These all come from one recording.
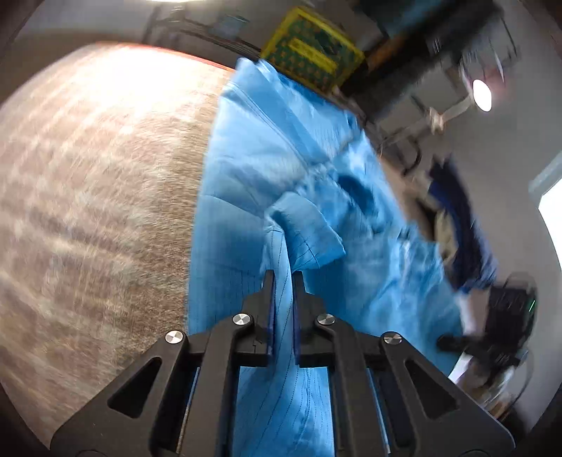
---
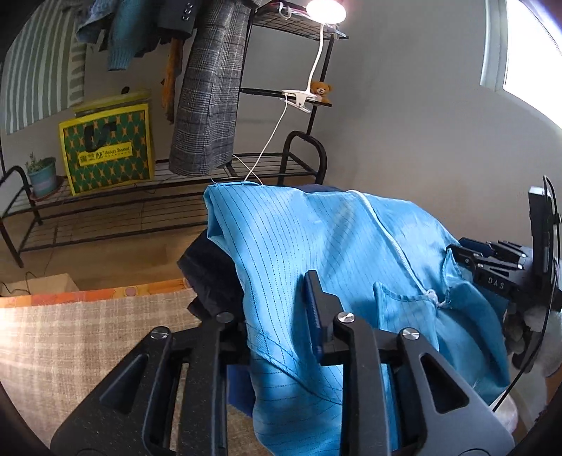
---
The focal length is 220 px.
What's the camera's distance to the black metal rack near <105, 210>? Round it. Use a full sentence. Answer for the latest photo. The depth at the black metal rack near <105, 210> is 76 cm.
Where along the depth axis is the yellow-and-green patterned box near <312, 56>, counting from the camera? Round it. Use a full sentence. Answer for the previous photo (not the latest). The yellow-and-green patterned box near <312, 56> lies at roughly 64 cm from the camera.
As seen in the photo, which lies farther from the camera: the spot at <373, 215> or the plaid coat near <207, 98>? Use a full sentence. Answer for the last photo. Between the spot at <373, 215> and the plaid coat near <207, 98>, the greater distance from the camera belongs to the plaid coat near <207, 98>.
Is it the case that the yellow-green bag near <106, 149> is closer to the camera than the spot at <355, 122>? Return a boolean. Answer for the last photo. True
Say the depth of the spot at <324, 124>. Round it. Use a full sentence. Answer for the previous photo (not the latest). Relative to the camera, the spot at <324, 124> sits at a depth of 30 cm.
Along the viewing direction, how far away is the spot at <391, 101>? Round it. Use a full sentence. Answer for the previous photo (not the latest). The range from the camera to the spot at <391, 101> is 65 cm.
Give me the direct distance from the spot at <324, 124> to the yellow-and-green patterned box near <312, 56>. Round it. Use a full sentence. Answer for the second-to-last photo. The spot at <324, 124> and the yellow-and-green patterned box near <312, 56> are 60 cm apart.
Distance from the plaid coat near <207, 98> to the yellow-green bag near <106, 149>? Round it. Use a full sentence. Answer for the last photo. The actual distance between the yellow-green bag near <106, 149> and the plaid coat near <207, 98> is close to 37 cm.
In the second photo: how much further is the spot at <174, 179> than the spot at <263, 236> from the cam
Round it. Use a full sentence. Taking the spot at <263, 236> as the reference, the spot at <174, 179> is farther away by 58 cm.
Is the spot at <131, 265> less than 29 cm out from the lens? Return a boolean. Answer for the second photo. False
